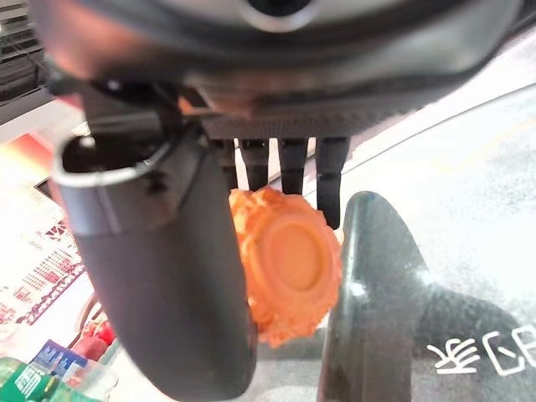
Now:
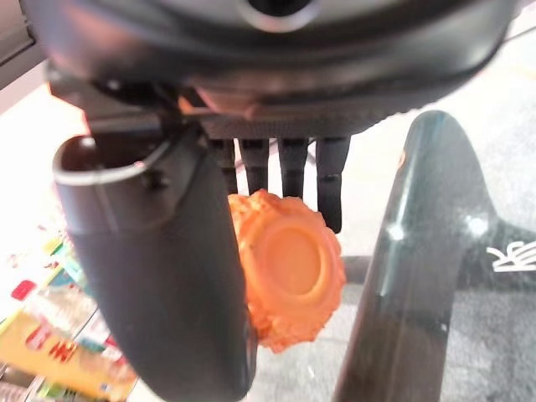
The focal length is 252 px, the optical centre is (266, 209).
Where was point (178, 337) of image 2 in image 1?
on the gripper
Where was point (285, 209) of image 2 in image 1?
moved
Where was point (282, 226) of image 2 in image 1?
moved
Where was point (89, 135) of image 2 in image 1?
on the gripper
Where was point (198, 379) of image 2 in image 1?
on the gripper
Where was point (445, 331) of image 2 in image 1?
out of view
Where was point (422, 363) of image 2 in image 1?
out of view
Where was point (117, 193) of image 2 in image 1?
on the gripper
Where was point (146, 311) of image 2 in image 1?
on the gripper
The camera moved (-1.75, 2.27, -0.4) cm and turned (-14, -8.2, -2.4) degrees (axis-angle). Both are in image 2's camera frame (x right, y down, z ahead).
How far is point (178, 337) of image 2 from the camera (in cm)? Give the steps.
Same point in image 1: it moves with the camera, so can't triangulate
Depth ≈ 5.7 cm
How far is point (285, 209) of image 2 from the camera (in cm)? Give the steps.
Same point in image 1: it moved, so can't triangulate
Depth ≈ 11.0 cm
